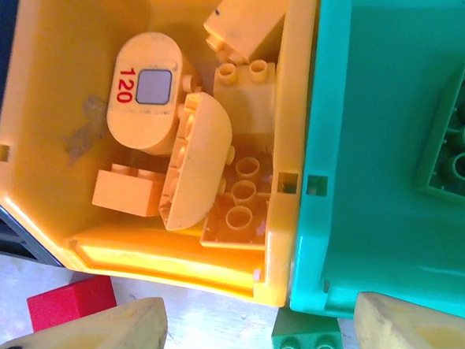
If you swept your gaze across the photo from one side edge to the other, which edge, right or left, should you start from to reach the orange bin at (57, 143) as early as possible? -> left
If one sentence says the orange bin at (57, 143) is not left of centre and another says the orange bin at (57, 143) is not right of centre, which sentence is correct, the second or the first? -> the second
